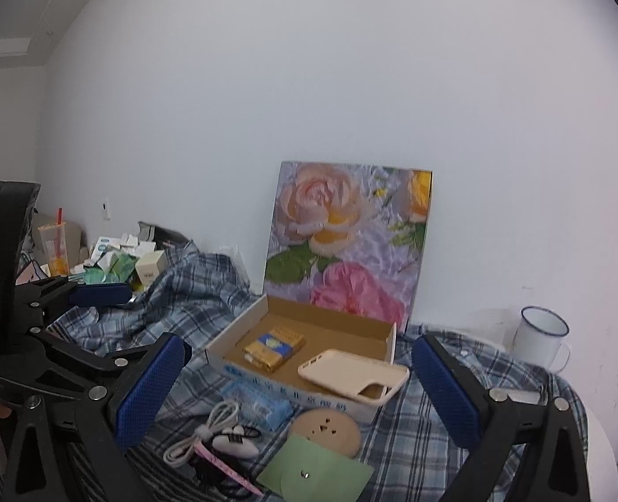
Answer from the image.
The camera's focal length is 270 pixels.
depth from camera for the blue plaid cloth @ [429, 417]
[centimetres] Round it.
The camera is 27 centimetres from the blue plaid cloth @ [429, 417].
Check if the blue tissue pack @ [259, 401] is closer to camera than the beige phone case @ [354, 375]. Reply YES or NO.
YES
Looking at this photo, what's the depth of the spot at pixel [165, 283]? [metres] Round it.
Roughly 0.46 metres.
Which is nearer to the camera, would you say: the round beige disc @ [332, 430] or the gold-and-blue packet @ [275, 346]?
Pretty sure it's the round beige disc.
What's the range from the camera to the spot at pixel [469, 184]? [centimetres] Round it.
That's 41 centimetres.
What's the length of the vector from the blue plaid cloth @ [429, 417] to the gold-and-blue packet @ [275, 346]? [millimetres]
Straight line: 243 millimetres.
